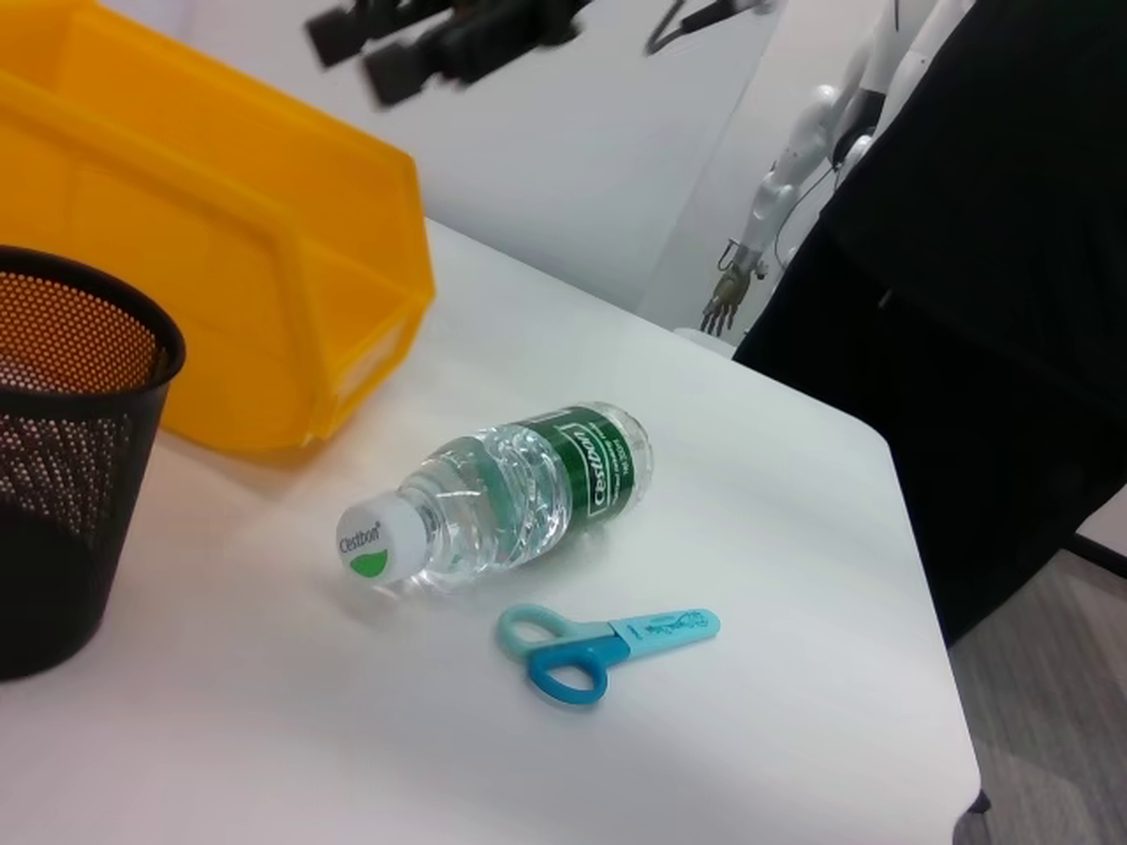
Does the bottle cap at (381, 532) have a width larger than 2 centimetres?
Yes.
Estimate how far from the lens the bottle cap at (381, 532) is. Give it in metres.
0.390 metres.
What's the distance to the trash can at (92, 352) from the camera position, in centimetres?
34.3 centimetres.
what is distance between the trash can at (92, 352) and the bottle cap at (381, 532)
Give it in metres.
0.114 metres.
